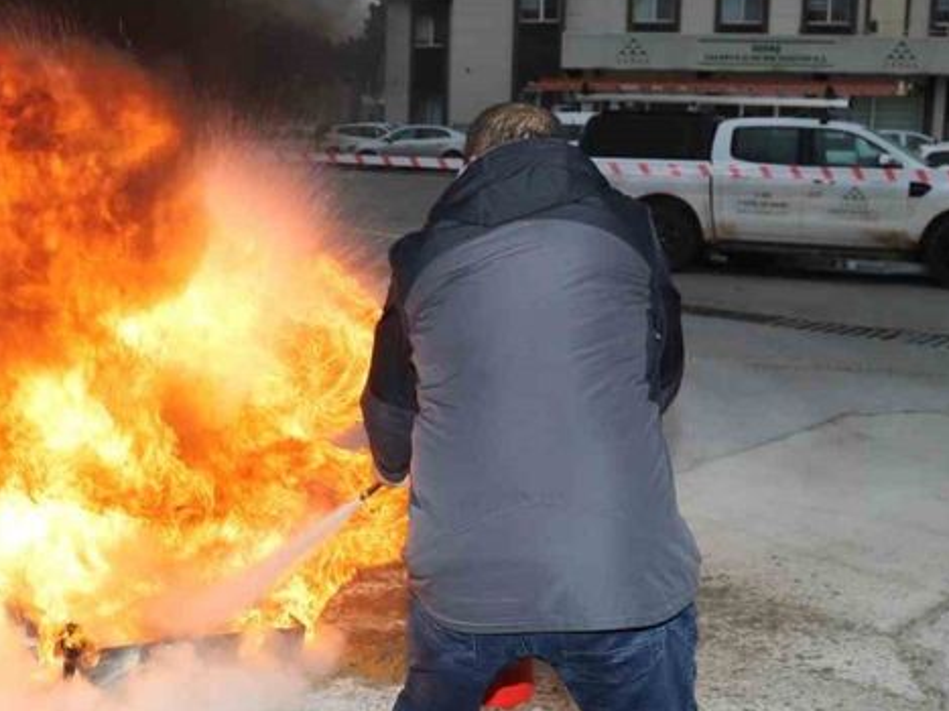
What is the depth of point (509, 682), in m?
2.488
